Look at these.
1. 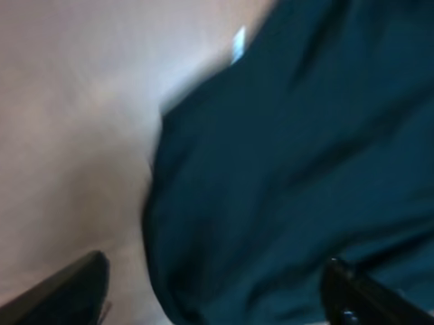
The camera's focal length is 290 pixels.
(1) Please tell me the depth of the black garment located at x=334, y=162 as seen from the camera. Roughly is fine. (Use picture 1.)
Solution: 0.27 m
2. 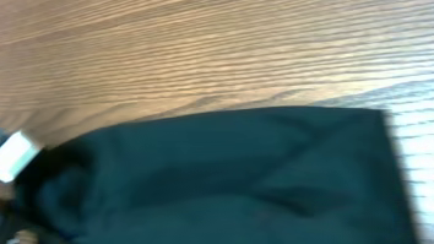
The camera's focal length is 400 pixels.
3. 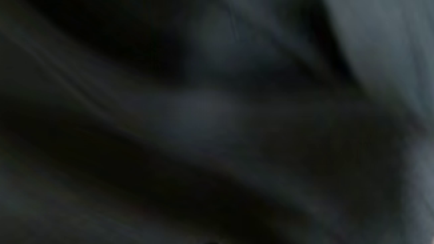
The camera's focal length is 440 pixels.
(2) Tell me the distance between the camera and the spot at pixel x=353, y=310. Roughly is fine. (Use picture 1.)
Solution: 0.08 m
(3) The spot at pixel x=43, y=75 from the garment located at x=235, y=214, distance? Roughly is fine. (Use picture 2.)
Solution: 0.30 m
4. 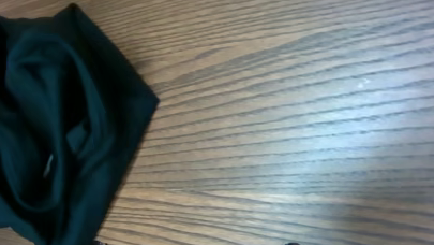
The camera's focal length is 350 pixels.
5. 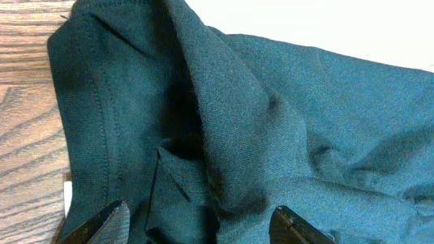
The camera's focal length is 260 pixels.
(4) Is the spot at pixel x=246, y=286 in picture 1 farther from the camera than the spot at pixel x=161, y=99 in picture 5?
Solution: Yes
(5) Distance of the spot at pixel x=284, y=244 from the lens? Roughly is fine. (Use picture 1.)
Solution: 0.27 m
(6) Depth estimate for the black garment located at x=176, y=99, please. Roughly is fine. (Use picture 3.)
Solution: 0.19 m
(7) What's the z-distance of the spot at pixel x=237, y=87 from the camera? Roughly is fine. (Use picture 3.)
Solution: 0.20 m
